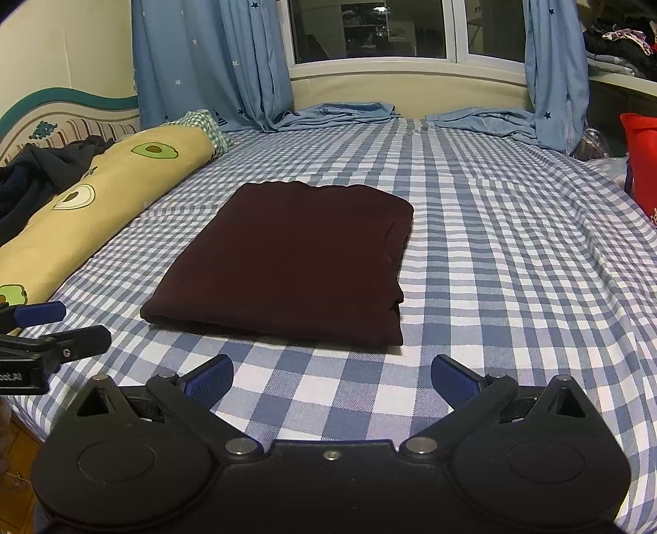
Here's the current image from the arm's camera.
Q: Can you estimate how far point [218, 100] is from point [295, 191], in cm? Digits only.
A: 121.7
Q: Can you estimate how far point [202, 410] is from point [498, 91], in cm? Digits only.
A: 154.9
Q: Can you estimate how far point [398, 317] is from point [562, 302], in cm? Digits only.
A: 21.1
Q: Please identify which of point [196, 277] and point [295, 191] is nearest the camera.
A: point [196, 277]
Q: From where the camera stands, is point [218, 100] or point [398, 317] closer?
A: point [398, 317]
